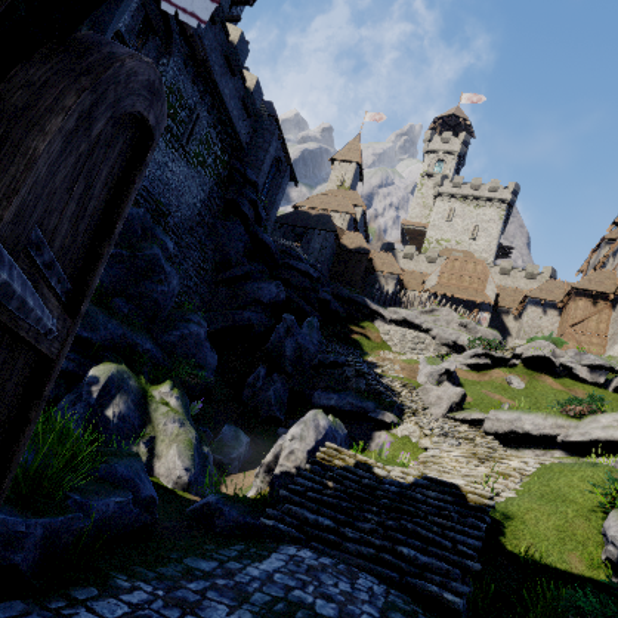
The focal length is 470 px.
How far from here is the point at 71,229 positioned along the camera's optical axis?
2.13 m

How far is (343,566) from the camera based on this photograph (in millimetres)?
6919

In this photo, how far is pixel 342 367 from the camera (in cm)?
2444

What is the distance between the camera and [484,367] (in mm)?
29057

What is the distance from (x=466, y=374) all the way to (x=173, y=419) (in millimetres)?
19712

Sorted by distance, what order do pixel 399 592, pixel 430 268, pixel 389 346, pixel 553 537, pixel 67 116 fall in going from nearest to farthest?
pixel 67 116 < pixel 399 592 < pixel 553 537 < pixel 389 346 < pixel 430 268

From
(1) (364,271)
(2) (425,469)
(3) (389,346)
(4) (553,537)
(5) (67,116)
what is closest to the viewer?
(5) (67,116)

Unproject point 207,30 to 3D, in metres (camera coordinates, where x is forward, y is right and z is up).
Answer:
(25.59, -5.19, 13.78)

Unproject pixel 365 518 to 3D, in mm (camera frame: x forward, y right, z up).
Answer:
(8813, 1103, -4074)

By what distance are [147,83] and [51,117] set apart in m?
0.92

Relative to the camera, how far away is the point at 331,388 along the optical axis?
23.2m

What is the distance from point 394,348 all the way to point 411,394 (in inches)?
494

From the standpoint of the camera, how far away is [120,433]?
11615mm

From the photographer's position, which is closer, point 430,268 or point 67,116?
point 67,116

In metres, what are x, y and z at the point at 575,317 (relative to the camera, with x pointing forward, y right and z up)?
(40.91, 21.92, -0.94)

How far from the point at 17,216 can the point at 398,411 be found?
20.4 metres

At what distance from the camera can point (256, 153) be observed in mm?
34582

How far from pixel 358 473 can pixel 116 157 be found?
9.47 m

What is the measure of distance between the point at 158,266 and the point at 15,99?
60.4 ft

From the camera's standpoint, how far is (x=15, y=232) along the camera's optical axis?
4.52 ft

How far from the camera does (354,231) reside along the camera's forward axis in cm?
5060

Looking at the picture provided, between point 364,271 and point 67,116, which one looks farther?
point 364,271

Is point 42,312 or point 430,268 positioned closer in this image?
point 42,312
